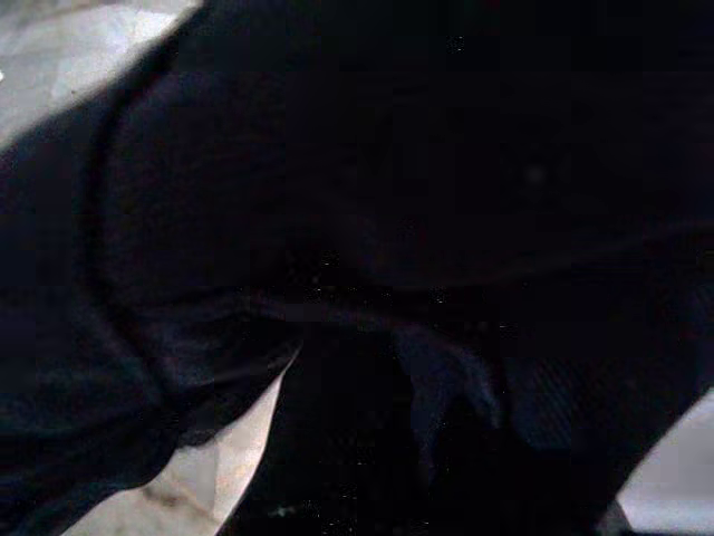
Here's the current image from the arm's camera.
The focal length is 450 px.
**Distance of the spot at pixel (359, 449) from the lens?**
That's 6.7 cm.

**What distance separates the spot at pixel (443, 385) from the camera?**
That's 6.2 cm.

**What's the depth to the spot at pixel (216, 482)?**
Estimated at 69.9 cm.

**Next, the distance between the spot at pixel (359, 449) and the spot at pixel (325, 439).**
Just about 0.6 cm.

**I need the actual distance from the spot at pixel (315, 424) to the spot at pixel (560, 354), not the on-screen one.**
Around 3.8 cm.

